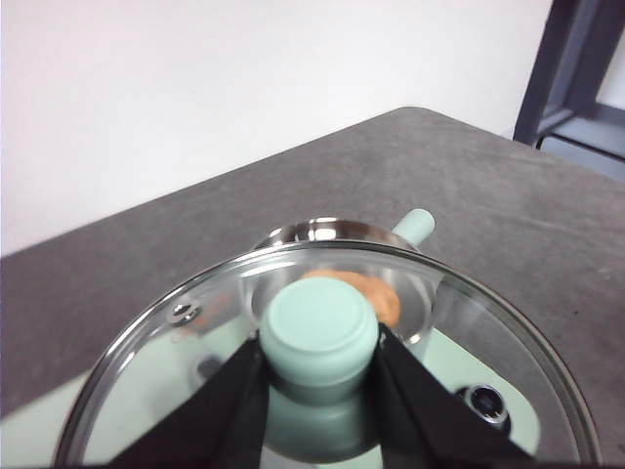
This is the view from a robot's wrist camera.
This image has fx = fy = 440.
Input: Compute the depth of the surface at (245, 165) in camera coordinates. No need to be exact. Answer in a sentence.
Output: The distance between the camera and the surface at (245, 165) comes out to 77 cm.
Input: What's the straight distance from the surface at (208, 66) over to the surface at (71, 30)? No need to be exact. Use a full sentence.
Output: The distance of the surface at (208, 66) from the surface at (71, 30) is about 18 cm.
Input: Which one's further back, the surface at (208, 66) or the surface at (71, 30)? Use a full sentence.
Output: Checking the surface at (208, 66) against the surface at (71, 30), the farther from the camera turns out to be the surface at (208, 66).
